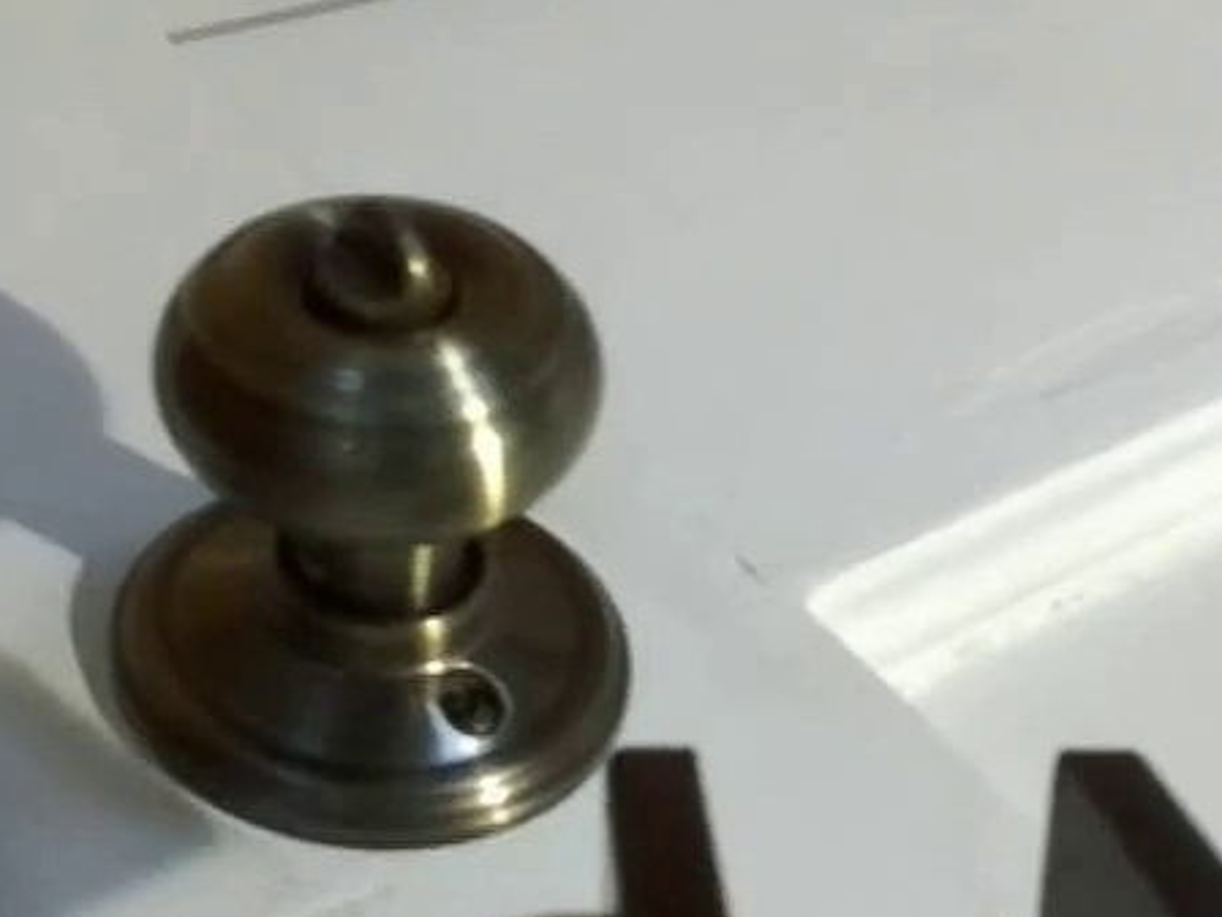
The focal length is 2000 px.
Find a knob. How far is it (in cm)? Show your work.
Pixel: (368, 640)
Endpoints: (370, 197), (370, 844)
Size in the image = 844 - 197 = 647 px
Physical size ≈ 7.8 cm
Distance = focal length × physical size / size in the image = 2000 × 7.8 / 647 = 24.1 cm
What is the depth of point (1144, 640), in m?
0.332
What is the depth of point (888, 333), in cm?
34.7
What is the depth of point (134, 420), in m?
0.301
